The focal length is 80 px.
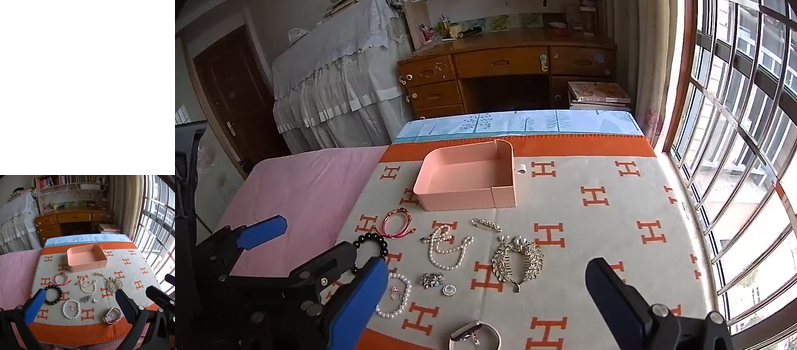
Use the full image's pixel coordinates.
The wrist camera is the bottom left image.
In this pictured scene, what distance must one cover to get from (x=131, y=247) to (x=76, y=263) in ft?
1.326

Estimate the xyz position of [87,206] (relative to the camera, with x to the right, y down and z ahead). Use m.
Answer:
(0.035, -1.050, 1.283)

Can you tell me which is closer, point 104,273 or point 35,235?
point 104,273

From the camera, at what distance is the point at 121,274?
374 mm

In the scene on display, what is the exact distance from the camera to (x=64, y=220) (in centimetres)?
105.1

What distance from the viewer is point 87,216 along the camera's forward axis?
1047mm

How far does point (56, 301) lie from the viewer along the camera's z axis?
0.273 m

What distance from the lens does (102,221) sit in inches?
44.10

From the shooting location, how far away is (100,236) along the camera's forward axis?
612 millimetres

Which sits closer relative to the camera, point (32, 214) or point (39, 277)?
point (39, 277)

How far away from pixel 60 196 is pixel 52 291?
64.24 inches

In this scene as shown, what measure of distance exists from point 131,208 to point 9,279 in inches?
51.85

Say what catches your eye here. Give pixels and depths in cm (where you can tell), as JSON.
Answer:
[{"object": "orange-and-cream blanket", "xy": [127, 263], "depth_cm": 42.2}, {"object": "small ring", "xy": [73, 308]}]

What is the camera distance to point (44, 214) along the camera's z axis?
970 mm

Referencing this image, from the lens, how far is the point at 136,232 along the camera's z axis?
35.21 inches

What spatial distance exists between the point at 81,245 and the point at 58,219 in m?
0.810

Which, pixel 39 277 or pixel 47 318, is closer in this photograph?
pixel 47 318

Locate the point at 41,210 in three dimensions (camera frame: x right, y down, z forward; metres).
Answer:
(-0.769, -0.917, 1.069)
